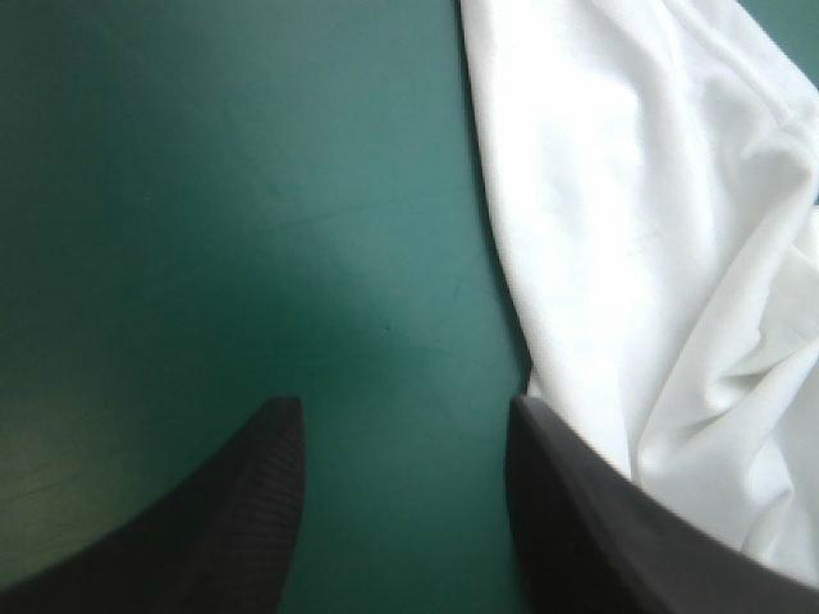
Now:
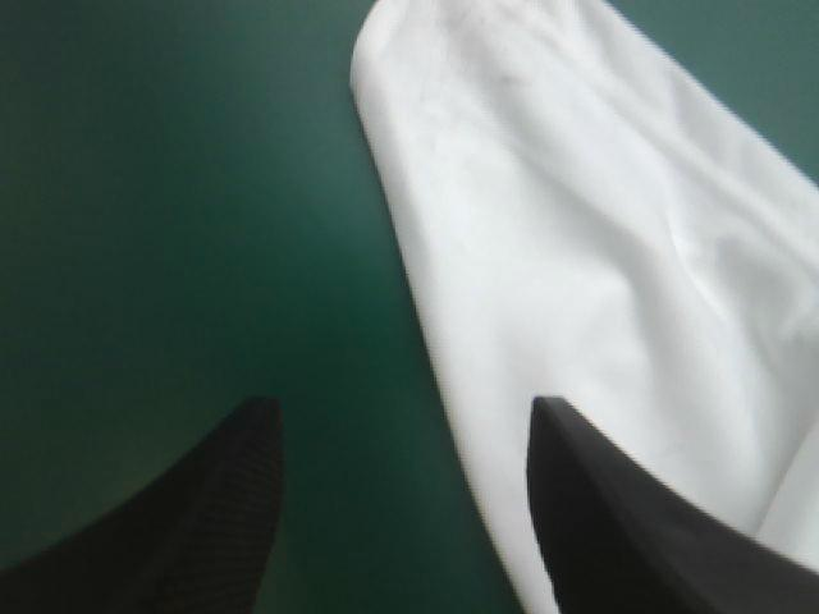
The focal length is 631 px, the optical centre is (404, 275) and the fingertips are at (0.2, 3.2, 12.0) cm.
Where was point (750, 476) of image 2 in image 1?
[707, 260]
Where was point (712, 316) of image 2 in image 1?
[695, 135]
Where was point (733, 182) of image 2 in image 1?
[723, 37]
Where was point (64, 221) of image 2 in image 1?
out of view
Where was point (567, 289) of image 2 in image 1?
[591, 98]
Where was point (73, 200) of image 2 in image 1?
out of view
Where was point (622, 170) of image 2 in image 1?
[645, 11]
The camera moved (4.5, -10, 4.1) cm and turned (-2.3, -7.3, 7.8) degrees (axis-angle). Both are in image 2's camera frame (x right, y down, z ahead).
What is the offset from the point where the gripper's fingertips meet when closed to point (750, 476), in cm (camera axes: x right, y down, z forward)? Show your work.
In image 1: (707, 260)
Lens distortion: small
With the camera's turn undone = (707, 260) rotated by (2.3, 7.3, -7.8) degrees = (807, 183)
Parallax in y = 183 - 476 = -293 px
Pixels from centre = 183 - 275 = -92 px
Depth = (focal length · move down - pixels from centre · move ahead) / parallax = (631 · (-10) - (-92) · 4.1) / (-293) = (-6310 - (-377.2)) / (-293) = -5932.8 / (-293) = 20.2 cm
Right of the camera ≈ 10.9 cm
Down from the camera ≈ 6.4 cm
From the fingertips = (right, down, depth) - fingertips = (10.9, 6.4, 20.2) - (0.2, 3.2, 12.0) = (10.7, 3.2, 8.2) cm
Would the fingertips close on that exact spot? no
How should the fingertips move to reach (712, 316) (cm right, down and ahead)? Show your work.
In image 1: (695, 135)
Lens distortion: small
With the camera's turn undone = (695, 135) rotated by (2.3, 7.3, -7.8) degrees = (777, 50)
Parallax in y = 50 - 316 = -266 px
Pixels from centre = 50 - 275 = -225 px
Depth = (focal length · move down - pixels from centre · move ahead) / parallax = (631 · (-10) - (-225) · 4.1) / (-266) = (-6310 - (-922.5)) / (-266) = -5387.5 / (-266) = 20.3 cm
Right of the camera = (x - centre x) · depth / focal length = (712 - 404) · 20.3 / 631 = 9.9 cm
Down from the camera = (y - centre y) · depth / focal length = (316 - 275) · 20.3 / 631 = 1.3 cm
From the fingertips = (right, down, depth) - fingertips = (9.9, 1.3, 20.3) - (0.2, 3.2, 12.0) = (9.7, -1.9, 8.3) cm
Would the fingertips close on that exact spot? no
